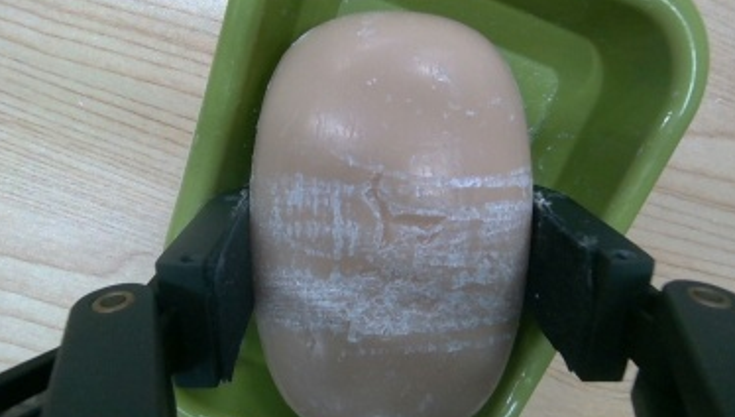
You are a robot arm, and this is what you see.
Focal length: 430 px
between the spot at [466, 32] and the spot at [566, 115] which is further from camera spot at [566, 115]
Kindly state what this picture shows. The picture shows a smooth, rounded, beige-brown object with whitish streaks, positioned between two dark gripper jaws over a green tray on a pale wood-grained surface.
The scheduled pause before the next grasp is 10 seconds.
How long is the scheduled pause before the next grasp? 10 seconds
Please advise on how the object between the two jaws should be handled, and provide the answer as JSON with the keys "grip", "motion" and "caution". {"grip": "Hold it by its two opposite sides with even, moderate pressure.", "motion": "Lift it slowly and keep it level.", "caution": "Its rounded, smooth areas may slip, so confirm that the hold is secure before moving it."}
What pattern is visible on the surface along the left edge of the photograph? The surface displays a pale wood-grain pattern of fine lines.
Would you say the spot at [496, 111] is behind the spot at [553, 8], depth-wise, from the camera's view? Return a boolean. false
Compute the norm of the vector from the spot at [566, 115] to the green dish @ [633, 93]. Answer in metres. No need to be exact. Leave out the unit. 0.02
